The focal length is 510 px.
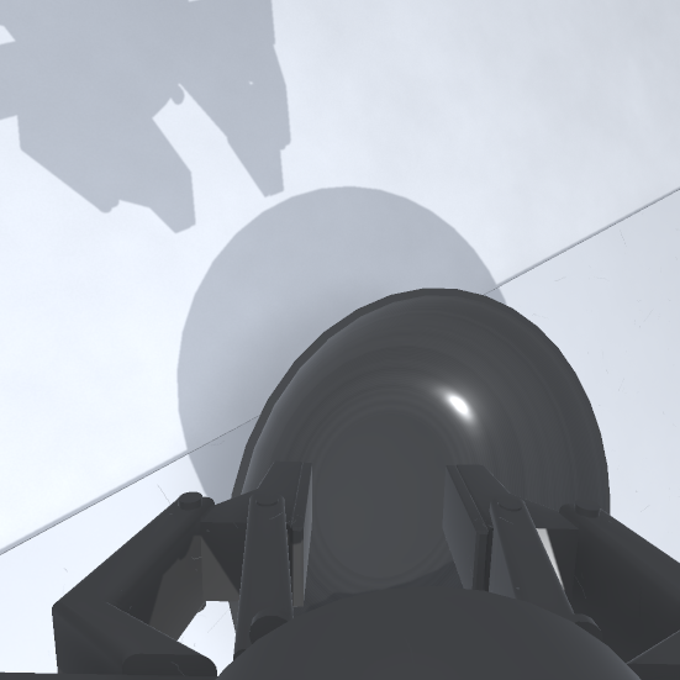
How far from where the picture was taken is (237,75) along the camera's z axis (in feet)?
0.748

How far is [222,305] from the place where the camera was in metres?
0.218

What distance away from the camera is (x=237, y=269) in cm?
22.2

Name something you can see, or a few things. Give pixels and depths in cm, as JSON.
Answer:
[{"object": "bowl", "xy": [414, 421], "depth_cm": 25.0}]

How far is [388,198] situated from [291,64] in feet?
0.251

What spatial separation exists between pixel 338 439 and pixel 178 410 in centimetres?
7.1

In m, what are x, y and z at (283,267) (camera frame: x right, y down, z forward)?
(-0.026, -0.033, 0.231)

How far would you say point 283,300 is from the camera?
0.755 ft

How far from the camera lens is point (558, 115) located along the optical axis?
0.321 metres

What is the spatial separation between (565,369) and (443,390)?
2.20 inches

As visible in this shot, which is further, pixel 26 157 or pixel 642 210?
pixel 642 210

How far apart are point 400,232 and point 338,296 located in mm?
50

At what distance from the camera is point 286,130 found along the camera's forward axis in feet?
0.777

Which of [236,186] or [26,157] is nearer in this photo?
[26,157]

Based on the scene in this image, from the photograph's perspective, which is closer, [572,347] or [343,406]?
[343,406]

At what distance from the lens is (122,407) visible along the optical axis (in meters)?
0.198

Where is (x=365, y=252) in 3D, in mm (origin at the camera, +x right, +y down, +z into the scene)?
(13, -43, 251)

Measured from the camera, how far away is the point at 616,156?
0.344 meters
